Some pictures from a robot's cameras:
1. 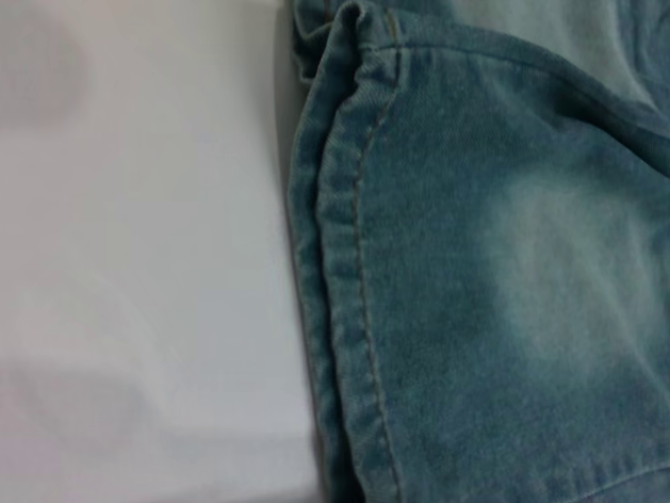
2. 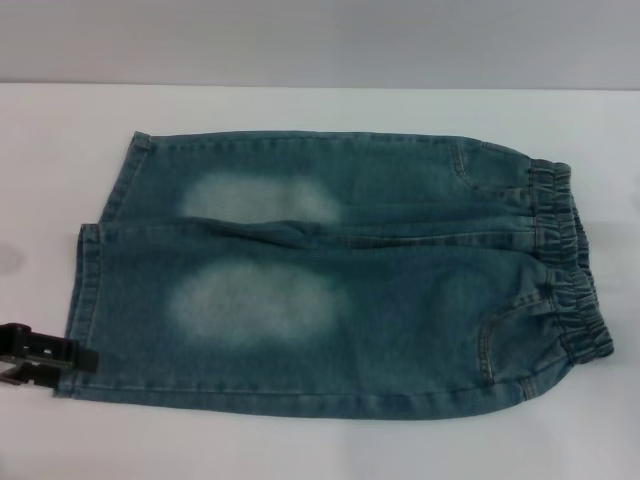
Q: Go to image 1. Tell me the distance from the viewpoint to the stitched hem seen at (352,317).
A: I'd say 0.196 m.
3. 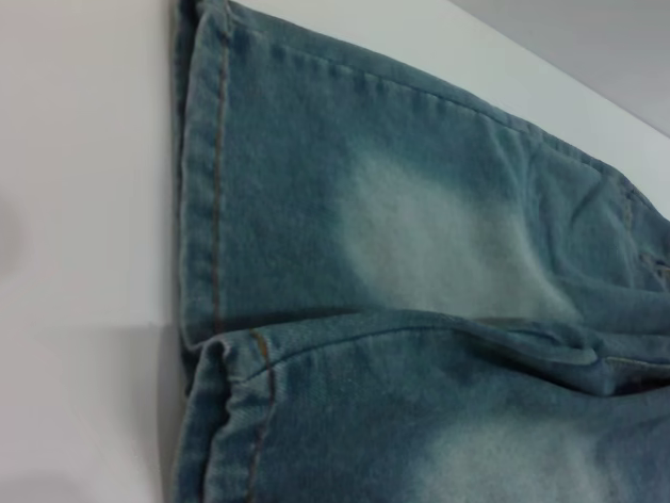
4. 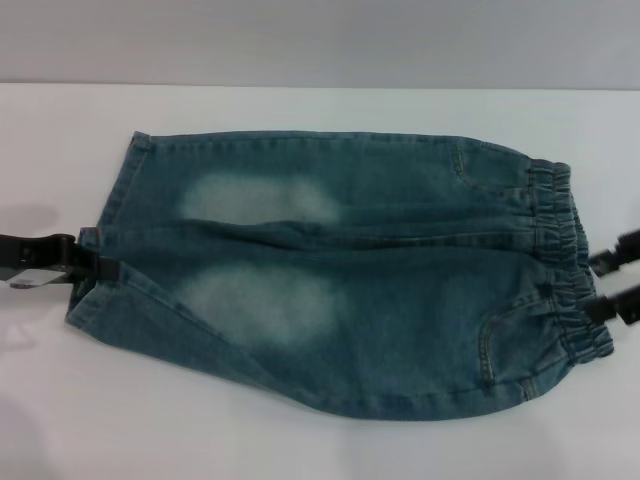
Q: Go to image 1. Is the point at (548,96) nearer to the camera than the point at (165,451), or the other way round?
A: The point at (165,451) is closer to the camera.
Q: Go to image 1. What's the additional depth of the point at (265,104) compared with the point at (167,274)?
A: The point at (265,104) is farther by 0.030 m.
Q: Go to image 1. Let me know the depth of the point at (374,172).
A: Somewhere near 0.201 m.
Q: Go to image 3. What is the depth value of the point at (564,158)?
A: Close to 0.434 m.
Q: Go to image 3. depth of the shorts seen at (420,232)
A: It's roughly 0.305 m from the lens.
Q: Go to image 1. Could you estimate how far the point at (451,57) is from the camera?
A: The point at (451,57) sits about 0.204 m away.
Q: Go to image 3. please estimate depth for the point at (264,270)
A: I'd estimate 0.230 m.
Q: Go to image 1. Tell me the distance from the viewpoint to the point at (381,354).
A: The point at (381,354) sits about 0.202 m away.
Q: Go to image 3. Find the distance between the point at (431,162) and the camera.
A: That's 0.332 m.
